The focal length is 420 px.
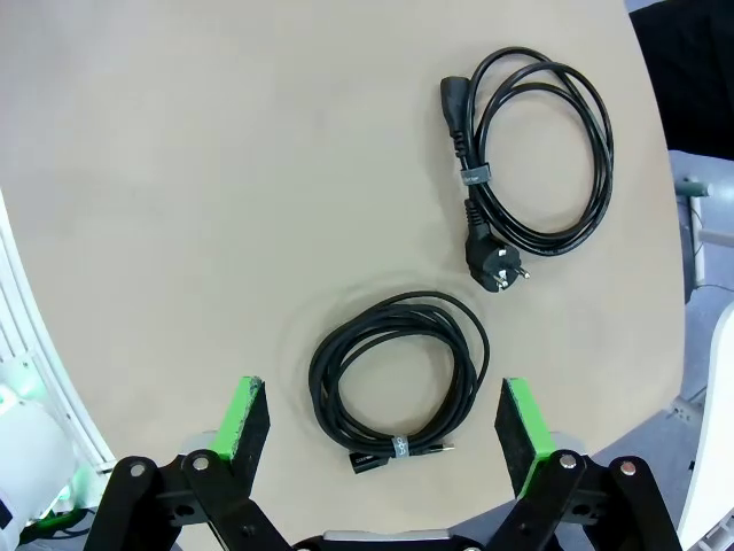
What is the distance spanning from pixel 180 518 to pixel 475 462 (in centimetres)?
33.0

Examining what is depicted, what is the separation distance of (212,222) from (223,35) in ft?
0.459

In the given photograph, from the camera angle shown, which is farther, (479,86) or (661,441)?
(661,441)

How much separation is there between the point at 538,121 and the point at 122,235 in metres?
0.338

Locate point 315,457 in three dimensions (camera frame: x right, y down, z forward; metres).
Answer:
(-0.045, 0.147, 0.332)

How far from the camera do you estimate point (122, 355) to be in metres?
0.286

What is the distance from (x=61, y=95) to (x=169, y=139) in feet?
0.360

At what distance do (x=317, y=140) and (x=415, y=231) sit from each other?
0.098m

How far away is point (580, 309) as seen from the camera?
34.5 cm

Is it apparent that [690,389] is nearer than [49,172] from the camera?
No

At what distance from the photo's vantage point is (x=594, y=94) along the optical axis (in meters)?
0.286

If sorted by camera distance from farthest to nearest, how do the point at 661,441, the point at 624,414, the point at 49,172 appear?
1. the point at 661,441
2. the point at 624,414
3. the point at 49,172

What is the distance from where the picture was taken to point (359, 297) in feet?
1.012

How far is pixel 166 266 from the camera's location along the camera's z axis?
0.917 ft

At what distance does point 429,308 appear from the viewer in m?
0.300

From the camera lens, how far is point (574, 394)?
1.201 ft

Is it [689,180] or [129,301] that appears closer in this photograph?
[129,301]

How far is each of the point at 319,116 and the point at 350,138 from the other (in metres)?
0.027

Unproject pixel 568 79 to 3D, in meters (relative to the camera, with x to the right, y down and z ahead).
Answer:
(0.167, -0.173, 0.289)

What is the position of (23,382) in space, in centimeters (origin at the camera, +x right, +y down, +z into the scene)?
(-31.0, 8.7, 27.0)

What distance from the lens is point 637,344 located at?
14.55 inches

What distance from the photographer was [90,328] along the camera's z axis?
0.277 metres

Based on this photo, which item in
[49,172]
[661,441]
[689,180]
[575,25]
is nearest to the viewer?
[49,172]
